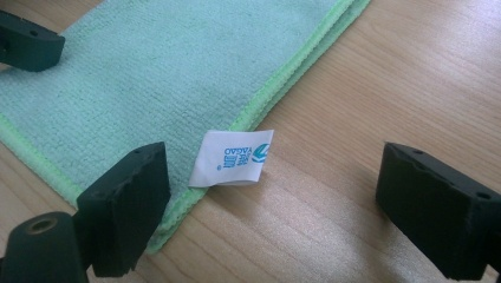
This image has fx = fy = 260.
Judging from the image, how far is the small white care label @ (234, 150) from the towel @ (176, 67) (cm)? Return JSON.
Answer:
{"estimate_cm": 6.1}
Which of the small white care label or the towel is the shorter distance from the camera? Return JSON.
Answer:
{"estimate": "small white care label"}
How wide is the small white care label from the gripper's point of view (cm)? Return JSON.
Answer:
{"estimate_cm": 2.4}
